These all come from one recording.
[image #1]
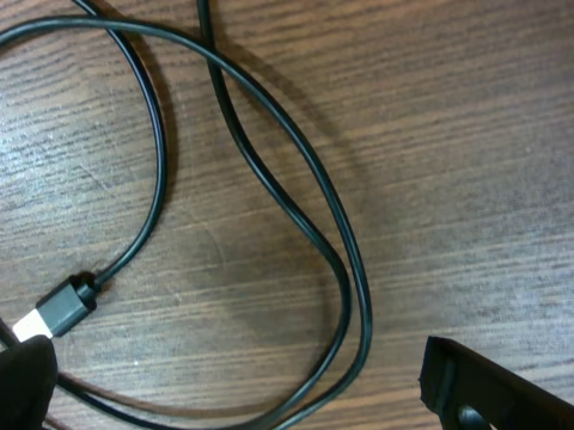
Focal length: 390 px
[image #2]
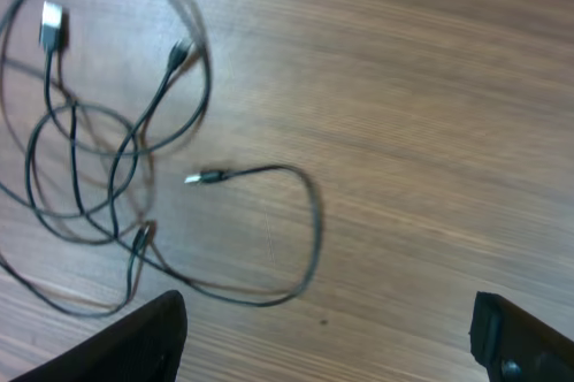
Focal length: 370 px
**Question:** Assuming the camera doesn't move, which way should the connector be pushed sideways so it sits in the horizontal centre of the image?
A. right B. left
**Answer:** A

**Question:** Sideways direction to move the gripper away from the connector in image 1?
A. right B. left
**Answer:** A

